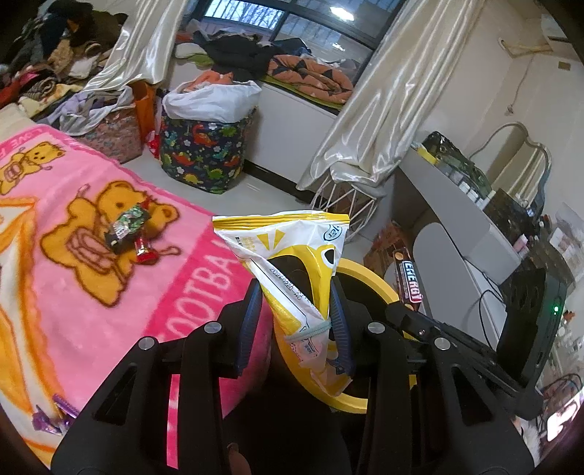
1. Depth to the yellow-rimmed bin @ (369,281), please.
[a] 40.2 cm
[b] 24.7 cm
[a]
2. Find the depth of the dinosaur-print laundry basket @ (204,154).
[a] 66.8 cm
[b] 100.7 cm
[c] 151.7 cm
[b]
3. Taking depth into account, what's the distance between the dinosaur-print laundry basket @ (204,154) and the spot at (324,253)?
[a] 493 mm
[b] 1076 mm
[b]
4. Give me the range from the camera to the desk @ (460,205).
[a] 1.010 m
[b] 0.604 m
[b]
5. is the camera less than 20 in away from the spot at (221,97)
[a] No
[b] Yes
[a]
